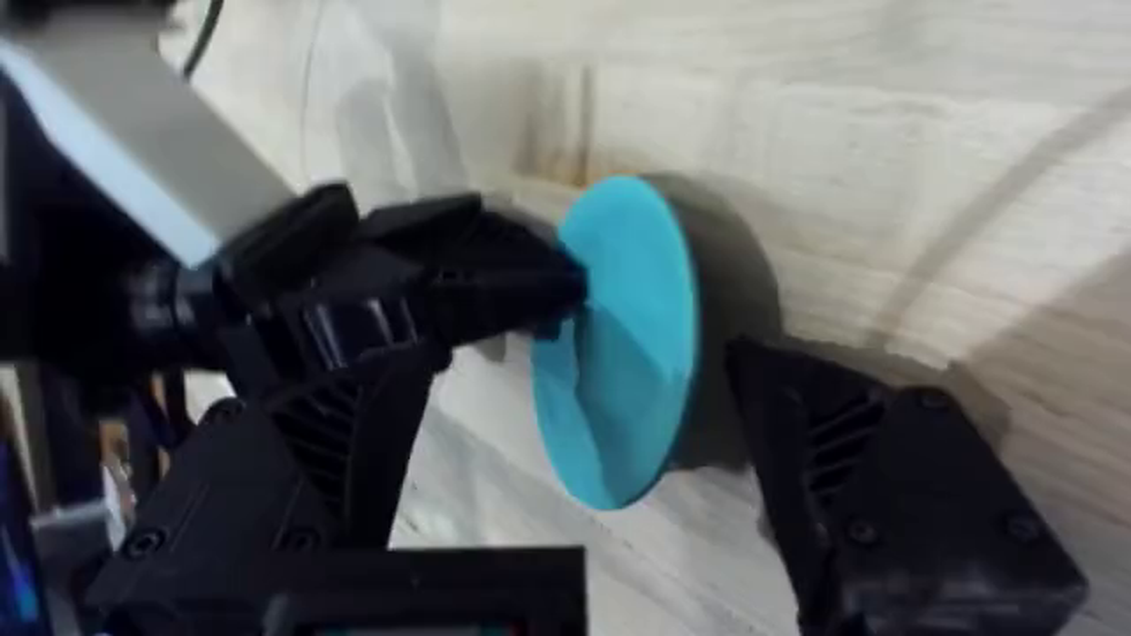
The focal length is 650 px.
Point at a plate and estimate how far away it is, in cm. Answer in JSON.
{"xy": [617, 345], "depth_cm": 22.6}
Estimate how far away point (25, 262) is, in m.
0.244
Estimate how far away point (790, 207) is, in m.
0.198
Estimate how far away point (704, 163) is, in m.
0.218
